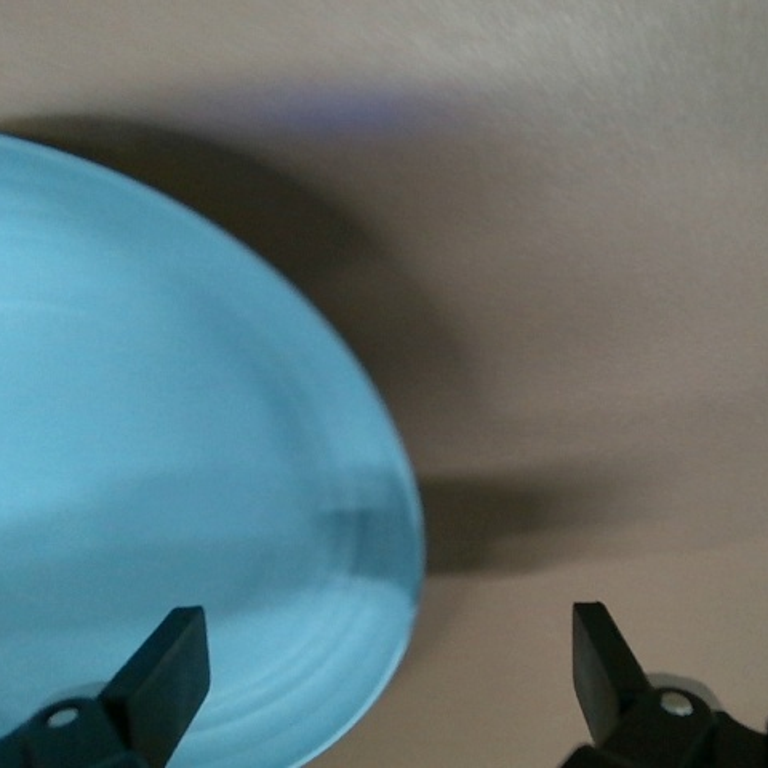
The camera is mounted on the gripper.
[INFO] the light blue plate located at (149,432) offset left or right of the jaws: Left 6.5cm.
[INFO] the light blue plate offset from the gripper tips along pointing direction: 0.8cm.
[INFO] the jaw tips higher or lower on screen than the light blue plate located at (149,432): Lower.
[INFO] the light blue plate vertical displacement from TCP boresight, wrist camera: Up 4.7cm.
